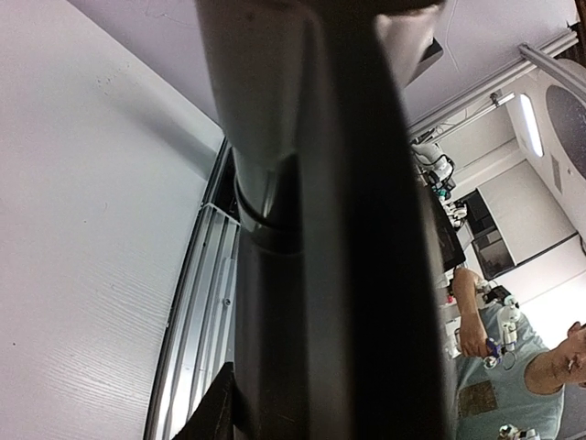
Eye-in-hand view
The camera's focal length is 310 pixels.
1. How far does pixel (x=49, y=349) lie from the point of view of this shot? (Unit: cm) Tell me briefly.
The z-distance from the camera to pixel (x=49, y=349) is 25.5 cm.
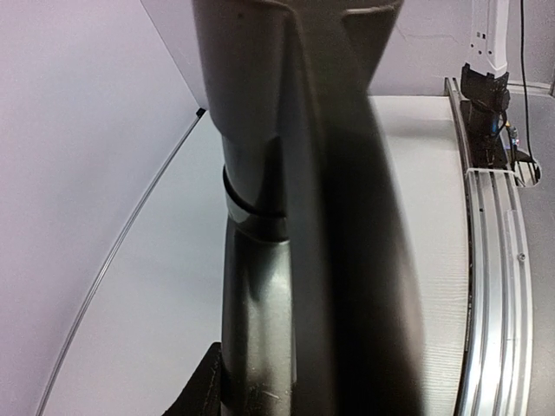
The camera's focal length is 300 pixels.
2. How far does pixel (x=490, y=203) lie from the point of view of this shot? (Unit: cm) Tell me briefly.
The z-distance from the camera to pixel (x=490, y=203) is 38.9 cm.
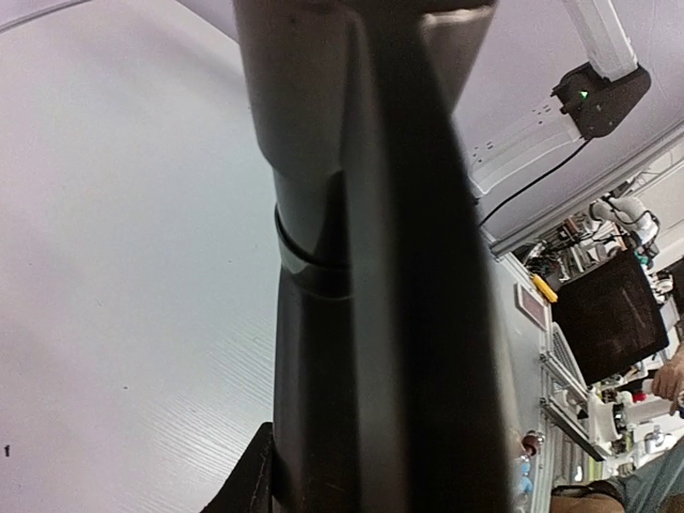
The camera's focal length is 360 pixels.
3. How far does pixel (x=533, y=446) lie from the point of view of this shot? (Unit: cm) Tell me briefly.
The z-distance from the camera to pixel (x=533, y=446) is 51.9 cm.
